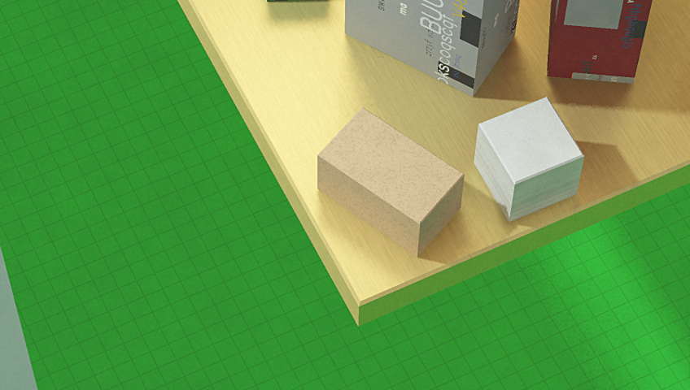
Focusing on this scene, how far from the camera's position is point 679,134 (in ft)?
4.404

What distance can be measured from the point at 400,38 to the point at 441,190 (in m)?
0.124

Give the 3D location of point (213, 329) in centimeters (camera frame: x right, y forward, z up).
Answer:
(-13.4, 217.7, -13.7)

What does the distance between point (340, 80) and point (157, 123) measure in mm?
964

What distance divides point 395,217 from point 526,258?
96.3 centimetres

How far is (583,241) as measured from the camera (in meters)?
2.235

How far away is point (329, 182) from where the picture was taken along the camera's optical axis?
1.300 metres

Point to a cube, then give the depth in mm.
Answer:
[528, 158], 1276 mm

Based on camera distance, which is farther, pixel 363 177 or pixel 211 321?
pixel 211 321

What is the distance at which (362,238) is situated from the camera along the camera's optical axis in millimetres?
1301

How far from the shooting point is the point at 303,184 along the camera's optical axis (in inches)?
51.99

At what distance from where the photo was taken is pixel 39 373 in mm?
2150

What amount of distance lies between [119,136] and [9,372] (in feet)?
3.882

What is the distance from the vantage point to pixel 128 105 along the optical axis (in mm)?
2315

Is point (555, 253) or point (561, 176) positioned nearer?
point (561, 176)

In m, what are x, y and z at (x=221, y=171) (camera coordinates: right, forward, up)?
(-0.131, 2.274, 0.025)

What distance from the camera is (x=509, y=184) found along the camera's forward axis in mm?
1277
